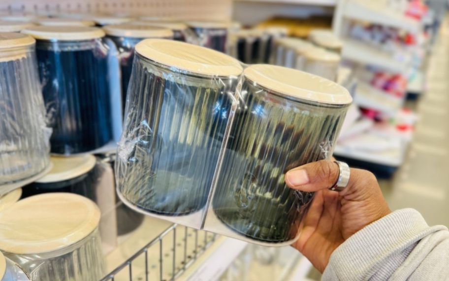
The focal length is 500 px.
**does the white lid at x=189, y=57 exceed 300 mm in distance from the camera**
Yes

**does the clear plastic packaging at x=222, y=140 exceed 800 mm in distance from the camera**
No

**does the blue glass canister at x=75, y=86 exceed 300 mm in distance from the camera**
Yes

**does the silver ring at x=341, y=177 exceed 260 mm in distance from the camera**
Yes

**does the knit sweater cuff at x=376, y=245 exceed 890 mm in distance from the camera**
No

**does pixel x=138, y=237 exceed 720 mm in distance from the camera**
No

